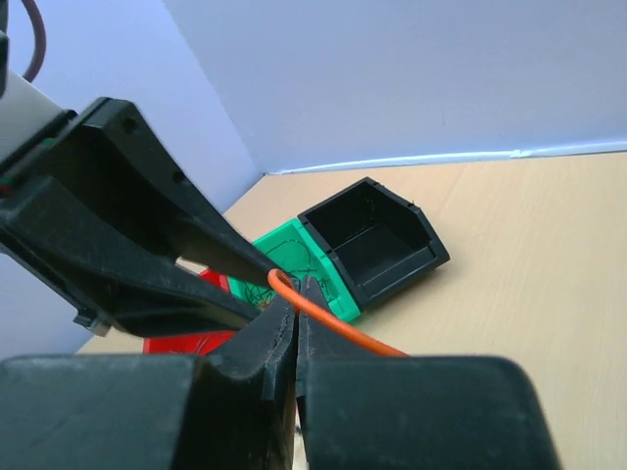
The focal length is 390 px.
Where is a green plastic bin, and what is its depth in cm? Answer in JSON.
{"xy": [288, 245], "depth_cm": 55.2}
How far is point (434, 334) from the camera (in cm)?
39.7
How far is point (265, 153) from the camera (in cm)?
96.4
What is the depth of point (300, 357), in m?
0.078
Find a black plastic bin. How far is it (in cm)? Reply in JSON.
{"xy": [379, 240], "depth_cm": 55.8}
